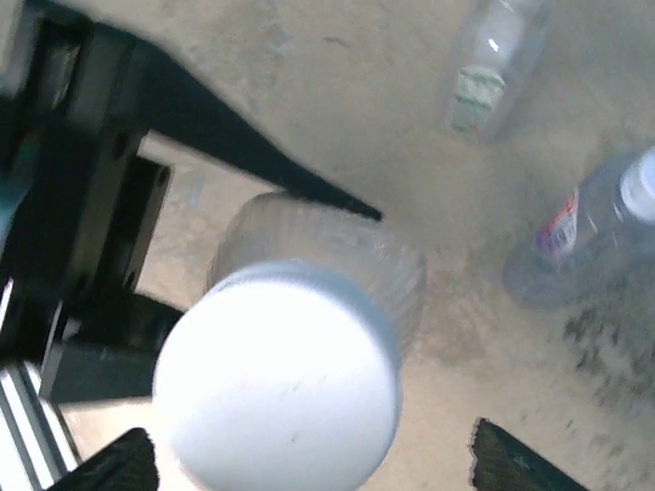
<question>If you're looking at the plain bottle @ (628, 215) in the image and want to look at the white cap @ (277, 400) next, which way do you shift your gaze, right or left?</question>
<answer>Left.</answer>
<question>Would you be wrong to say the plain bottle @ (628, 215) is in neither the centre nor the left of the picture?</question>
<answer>No.</answer>
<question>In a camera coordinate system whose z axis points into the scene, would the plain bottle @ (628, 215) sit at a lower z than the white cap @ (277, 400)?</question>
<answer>No.</answer>
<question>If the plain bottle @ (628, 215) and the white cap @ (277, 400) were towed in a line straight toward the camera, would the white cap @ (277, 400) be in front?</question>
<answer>Yes.</answer>
